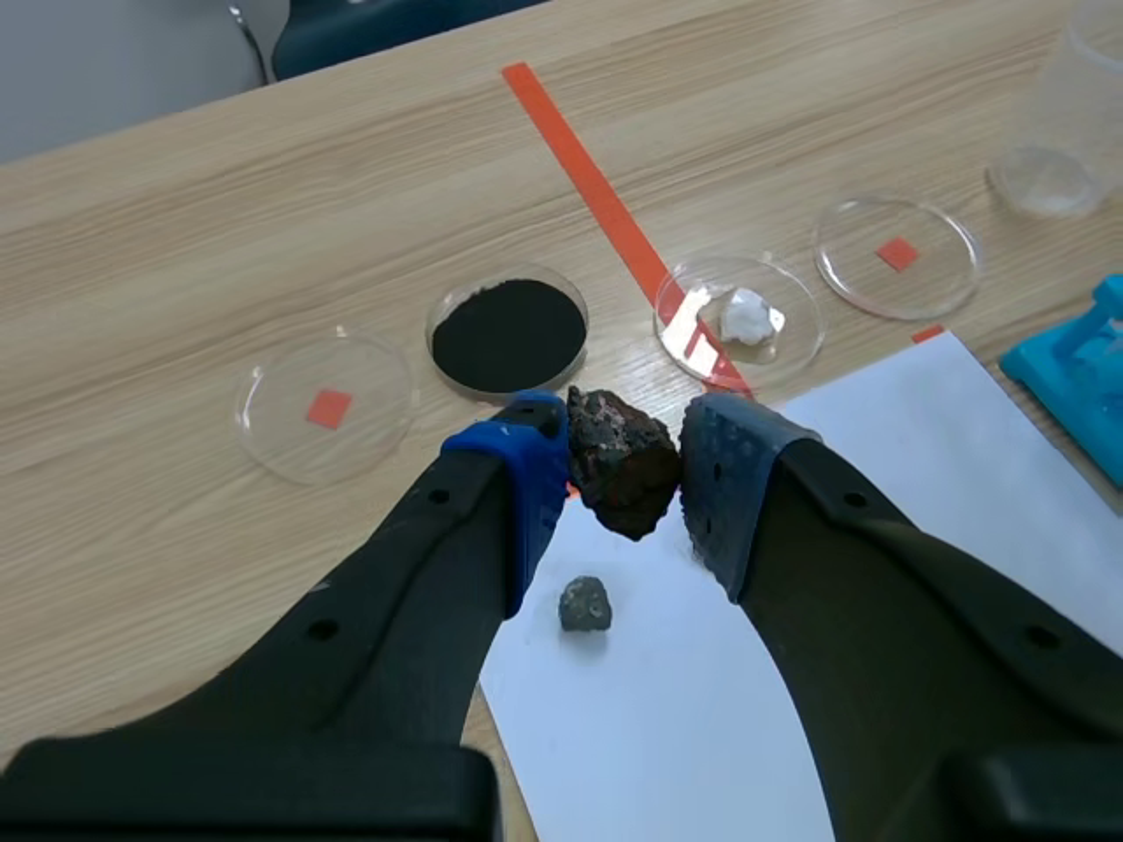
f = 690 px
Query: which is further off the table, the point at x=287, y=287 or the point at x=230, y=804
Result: The point at x=230, y=804 is higher.
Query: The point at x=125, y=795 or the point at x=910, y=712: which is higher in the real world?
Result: It's the point at x=125, y=795.
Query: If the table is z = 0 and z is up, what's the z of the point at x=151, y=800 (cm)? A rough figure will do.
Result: Its height is 25 cm.
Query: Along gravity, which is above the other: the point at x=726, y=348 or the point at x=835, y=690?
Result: It's the point at x=835, y=690.
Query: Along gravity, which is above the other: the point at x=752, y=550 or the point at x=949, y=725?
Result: The point at x=949, y=725 is higher.
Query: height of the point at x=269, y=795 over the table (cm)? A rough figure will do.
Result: Its height is 25 cm.
